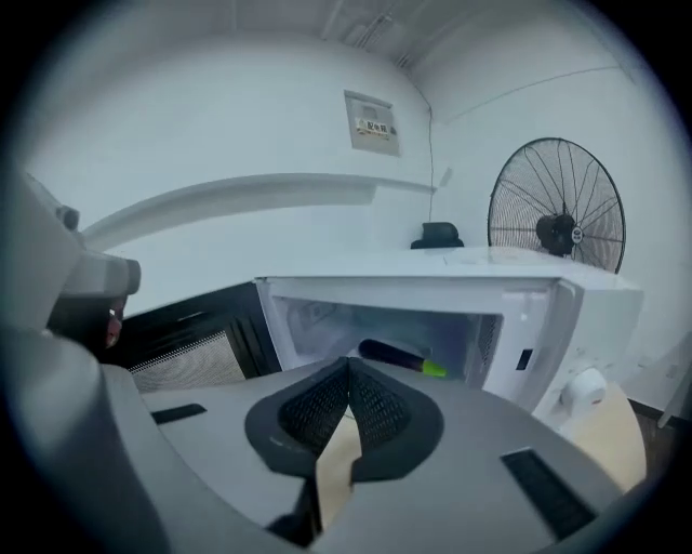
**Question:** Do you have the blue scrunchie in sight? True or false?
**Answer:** False.

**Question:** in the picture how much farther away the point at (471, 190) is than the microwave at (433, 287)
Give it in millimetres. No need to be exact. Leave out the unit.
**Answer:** 946

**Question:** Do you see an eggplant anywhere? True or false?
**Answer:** True.

